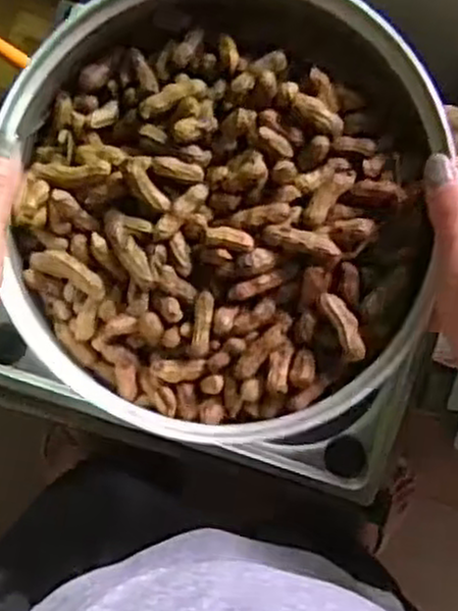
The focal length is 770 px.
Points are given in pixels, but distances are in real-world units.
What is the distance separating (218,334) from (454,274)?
5.05 inches

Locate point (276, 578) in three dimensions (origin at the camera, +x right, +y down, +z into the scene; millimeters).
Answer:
(24, 134, 369)

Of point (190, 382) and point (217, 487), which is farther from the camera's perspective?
point (217, 487)

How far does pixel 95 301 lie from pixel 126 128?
0.10m

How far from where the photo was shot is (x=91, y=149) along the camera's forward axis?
1.477 ft

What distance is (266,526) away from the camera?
106.2 cm

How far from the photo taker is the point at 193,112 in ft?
1.44

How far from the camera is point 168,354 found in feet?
1.47

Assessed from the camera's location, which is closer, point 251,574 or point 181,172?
point 251,574

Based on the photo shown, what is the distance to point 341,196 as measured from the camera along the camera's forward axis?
439mm

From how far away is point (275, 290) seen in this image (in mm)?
444

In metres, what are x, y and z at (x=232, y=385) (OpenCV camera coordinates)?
(0.002, 0.047, 0.448)

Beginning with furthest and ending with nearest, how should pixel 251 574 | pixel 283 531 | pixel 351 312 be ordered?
1. pixel 283 531
2. pixel 351 312
3. pixel 251 574

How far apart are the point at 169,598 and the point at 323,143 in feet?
0.84

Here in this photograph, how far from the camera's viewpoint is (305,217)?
1.429ft

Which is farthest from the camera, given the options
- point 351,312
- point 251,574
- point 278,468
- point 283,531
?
point 283,531

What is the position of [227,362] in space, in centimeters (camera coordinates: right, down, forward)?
(-0.1, 3.3, 44.5)

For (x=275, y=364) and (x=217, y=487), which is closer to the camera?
(x=275, y=364)

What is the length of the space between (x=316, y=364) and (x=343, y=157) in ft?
0.39

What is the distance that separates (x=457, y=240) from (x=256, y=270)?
0.346ft

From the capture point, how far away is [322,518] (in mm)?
1066

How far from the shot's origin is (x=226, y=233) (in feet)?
1.40

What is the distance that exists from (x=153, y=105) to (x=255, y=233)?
9.3 centimetres
